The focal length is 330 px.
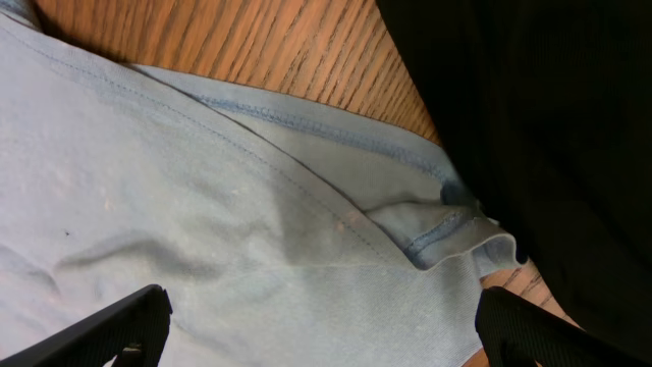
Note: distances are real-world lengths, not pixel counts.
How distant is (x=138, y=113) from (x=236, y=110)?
54mm

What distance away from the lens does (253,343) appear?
0.20 metres

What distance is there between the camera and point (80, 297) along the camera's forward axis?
0.21 m

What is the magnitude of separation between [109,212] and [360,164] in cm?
14.7

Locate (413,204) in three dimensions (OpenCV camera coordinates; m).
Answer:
(0.041, 0.010, 0.149)

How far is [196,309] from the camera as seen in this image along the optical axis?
0.646 feet

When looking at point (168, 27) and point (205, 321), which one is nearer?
point (168, 27)

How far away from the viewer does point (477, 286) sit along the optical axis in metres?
0.15

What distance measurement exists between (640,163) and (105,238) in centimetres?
26.3

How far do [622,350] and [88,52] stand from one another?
0.28m

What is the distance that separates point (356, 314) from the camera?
17.5 centimetres

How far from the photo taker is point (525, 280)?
0.15m

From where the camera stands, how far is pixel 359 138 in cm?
14.7

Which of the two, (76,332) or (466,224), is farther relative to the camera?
(466,224)

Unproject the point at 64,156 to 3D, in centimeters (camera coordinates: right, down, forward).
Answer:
(-14.5, -1.4, 18.4)

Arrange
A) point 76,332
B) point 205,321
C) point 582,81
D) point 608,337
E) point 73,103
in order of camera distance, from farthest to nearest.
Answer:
point 205,321
point 73,103
point 608,337
point 582,81
point 76,332

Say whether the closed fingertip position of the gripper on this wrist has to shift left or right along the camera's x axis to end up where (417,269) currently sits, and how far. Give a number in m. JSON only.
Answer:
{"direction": "right", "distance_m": 0.043}

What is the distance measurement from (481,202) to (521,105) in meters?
0.04

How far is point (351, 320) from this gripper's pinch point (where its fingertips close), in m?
0.09

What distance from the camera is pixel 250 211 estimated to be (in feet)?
0.55

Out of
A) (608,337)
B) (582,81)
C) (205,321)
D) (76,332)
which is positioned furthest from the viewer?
(205,321)

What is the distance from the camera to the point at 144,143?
0.558 ft

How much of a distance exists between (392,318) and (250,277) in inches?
3.09

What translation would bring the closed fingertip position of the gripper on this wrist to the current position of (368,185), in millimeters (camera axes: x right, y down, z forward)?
(21, -34, 57)

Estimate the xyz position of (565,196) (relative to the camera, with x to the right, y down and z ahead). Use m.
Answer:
(0.099, 0.006, 0.133)

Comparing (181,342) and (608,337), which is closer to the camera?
(608,337)

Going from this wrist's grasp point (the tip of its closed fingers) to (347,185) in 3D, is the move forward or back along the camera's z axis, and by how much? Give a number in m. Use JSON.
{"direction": "forward", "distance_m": 0.059}
